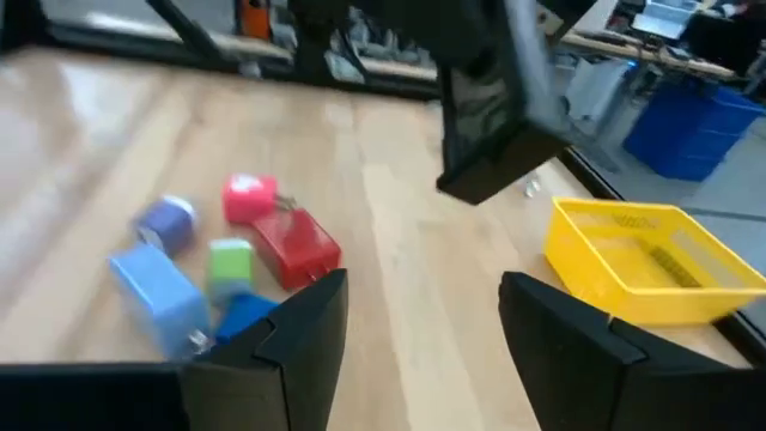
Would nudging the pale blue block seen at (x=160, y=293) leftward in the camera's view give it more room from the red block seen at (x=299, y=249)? yes
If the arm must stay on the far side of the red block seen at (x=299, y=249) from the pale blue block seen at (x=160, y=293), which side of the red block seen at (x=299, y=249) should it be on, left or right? right
